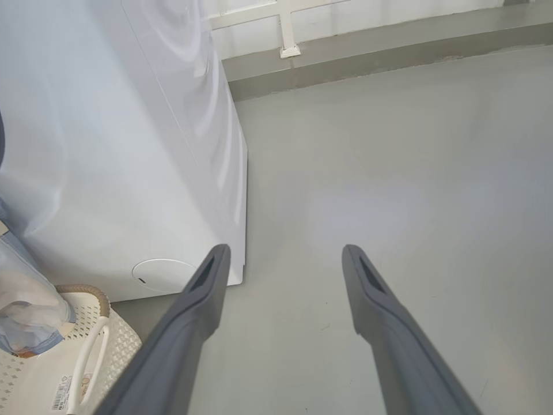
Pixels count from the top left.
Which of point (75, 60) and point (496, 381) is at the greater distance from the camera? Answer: point (496, 381)
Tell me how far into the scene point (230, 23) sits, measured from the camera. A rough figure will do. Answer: 84 cm
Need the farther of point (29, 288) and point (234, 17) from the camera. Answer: point (234, 17)
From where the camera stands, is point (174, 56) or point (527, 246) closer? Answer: point (174, 56)
